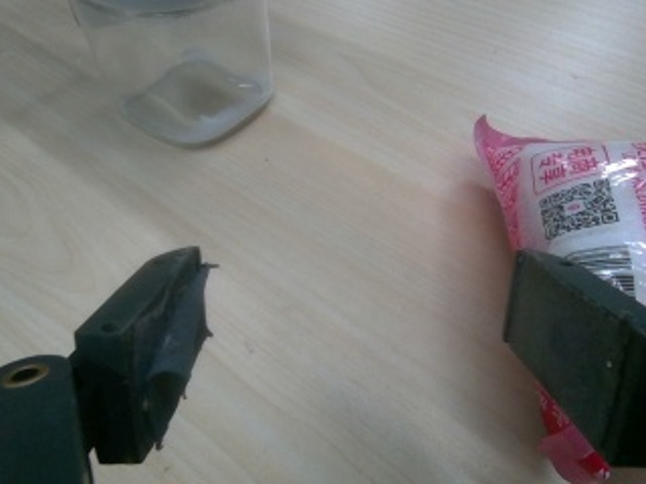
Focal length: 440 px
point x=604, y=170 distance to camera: 0.14m
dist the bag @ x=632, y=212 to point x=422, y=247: 0.08m
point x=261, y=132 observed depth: 0.23m
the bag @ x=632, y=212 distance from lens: 0.13m
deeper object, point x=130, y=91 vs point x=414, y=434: point x=130, y=91
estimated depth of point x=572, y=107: 0.25m
